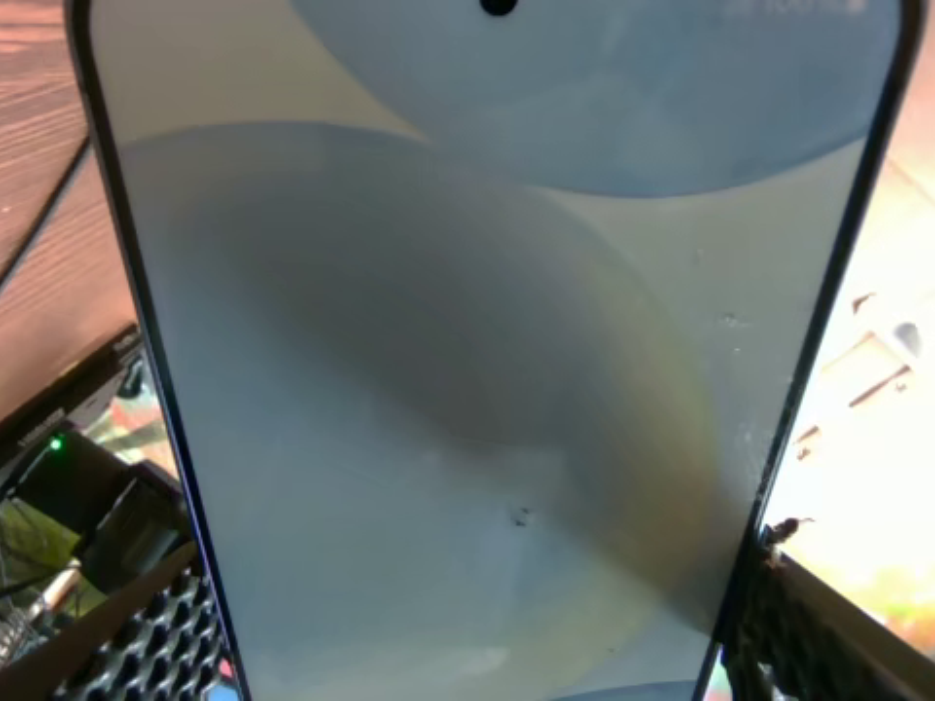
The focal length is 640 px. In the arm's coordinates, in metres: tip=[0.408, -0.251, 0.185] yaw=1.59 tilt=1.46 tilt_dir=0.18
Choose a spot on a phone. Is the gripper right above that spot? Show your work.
Phone: pixel (489, 211)
Spot straight below the gripper: (443, 575)
Gap right in the image ≈ 0.046 m
Gap up in the image ≈ 0.018 m
Image right, in the arm's axes = (cos(yaw), sin(yaw)) = (cos(1.59), sin(1.59)) = (-0.019, 1.000)
Image up, in the arm's axes = (-sin(yaw), cos(yaw)) = (-1.000, -0.019)
Move = gap right × image right + gap up × image up = 0.046 × (-0.019, 1.000) + 0.018 × (-1.000, -0.019) = (-0.019, 0.046) m
Target = tip + move = (0.408, -0.251) + (-0.019, 0.046) = (0.389, -0.205) m
Distance to move = √((-0.019)² + 0.046²) = 0.050 m
Lined up (within 0.02 m)? 0.050 ≥ 0.02, so no
